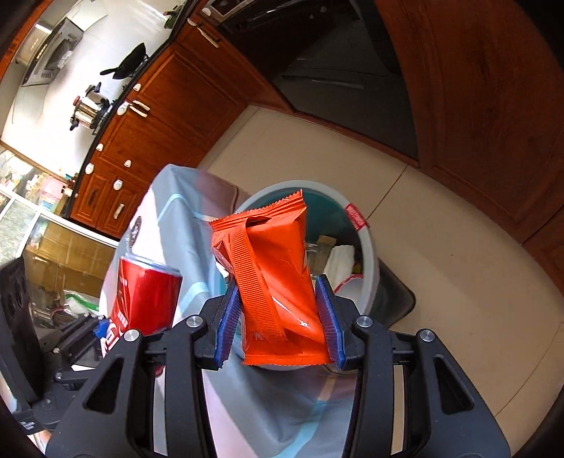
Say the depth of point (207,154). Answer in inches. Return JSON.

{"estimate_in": 50.2}

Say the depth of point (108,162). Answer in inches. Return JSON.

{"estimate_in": 36.1}

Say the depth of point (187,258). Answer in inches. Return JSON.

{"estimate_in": 10.4}

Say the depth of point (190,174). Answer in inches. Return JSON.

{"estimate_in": 18.7}

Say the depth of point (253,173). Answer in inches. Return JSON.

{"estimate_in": 40.7}

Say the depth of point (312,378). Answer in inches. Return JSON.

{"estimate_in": 10.4}

